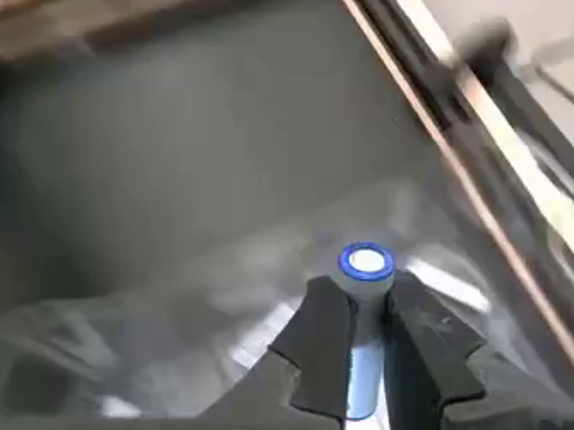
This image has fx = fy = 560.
Looking through the camera, the white battery near (364, 262) is about 3.8 in away.
Relative to the camera, pixel (259, 302) sits at a depth of 13.1 in.
Of the pair pixel (420, 28) and pixel (292, 384), the one farther out is pixel (420, 28).
The z-distance from the camera to pixel (346, 132) is 15.3 in.
Pixel (122, 110) lies at roughly 16.2 in from the camera.
In the real scene, the white battery near (364, 262) and pixel (105, 345) are separated by 10.6 in, point to point.
